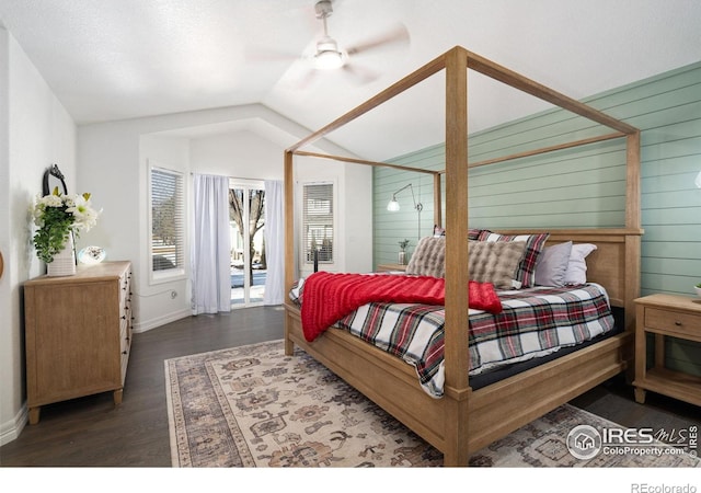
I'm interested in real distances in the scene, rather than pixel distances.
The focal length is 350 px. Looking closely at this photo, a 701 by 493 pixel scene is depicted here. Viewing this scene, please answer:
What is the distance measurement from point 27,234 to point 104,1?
158cm

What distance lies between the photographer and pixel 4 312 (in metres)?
2.00

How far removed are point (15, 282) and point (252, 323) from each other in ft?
8.95

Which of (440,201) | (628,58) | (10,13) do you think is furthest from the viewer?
(440,201)

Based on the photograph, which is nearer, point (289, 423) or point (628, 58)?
point (289, 423)

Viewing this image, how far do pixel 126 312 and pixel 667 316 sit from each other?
4.26 m

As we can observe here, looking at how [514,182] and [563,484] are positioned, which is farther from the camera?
[514,182]

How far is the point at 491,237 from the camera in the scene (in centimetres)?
351

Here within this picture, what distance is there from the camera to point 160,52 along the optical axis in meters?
2.84

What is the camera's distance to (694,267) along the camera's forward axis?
2.53 meters

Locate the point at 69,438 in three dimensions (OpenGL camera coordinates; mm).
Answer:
(-1612, -1103, -1989)

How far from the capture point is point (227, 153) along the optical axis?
17.9 feet

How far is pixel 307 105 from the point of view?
461 centimetres

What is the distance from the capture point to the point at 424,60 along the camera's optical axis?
3.26 meters

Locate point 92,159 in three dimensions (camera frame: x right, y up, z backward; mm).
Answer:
(-3013, 1017, -4051)

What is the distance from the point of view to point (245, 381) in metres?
2.76

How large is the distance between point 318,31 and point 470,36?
129 cm

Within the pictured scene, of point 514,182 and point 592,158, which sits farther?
point 514,182

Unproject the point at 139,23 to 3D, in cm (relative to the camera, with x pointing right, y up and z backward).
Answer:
(-147, 155, -241)

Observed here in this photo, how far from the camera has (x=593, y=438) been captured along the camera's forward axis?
6.48ft

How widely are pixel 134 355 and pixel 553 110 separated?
479 cm

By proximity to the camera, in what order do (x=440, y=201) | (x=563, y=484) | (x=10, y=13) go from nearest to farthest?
(x=563, y=484), (x=10, y=13), (x=440, y=201)

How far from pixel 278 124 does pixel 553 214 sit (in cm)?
378
